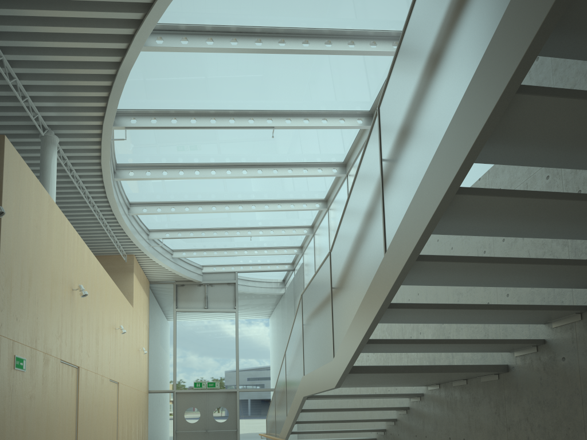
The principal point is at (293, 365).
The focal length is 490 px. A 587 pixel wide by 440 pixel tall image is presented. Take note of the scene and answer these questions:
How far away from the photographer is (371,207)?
3.25m

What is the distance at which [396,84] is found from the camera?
110 inches

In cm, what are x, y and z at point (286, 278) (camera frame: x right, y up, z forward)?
(-22, 295, 1641)

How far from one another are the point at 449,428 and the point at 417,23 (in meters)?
4.02

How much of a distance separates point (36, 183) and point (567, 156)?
5.78m

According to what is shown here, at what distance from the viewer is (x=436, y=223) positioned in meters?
2.35

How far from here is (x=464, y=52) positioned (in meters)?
2.03

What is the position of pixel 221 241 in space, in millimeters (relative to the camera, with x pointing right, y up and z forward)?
(-2028, 3503, 13728)

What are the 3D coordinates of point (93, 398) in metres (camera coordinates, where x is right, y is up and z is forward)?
(-3.47, -0.57, 8.44)

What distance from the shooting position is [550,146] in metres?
2.16

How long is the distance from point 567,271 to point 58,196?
29.1 feet

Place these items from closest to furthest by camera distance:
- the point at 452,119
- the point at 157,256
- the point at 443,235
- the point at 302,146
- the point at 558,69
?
the point at 452,119, the point at 558,69, the point at 443,235, the point at 302,146, the point at 157,256

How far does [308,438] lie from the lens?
548 inches

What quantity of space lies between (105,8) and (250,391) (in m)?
11.7

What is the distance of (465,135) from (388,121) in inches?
42.5

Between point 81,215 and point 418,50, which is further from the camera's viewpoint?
point 81,215

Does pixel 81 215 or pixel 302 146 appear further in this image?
pixel 81 215

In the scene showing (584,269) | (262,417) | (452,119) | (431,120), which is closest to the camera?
(452,119)

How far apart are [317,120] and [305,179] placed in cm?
233

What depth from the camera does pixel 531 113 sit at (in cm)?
192

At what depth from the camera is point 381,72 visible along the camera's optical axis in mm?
7050

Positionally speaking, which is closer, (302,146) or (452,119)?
(452,119)

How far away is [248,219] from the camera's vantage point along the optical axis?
1221 centimetres
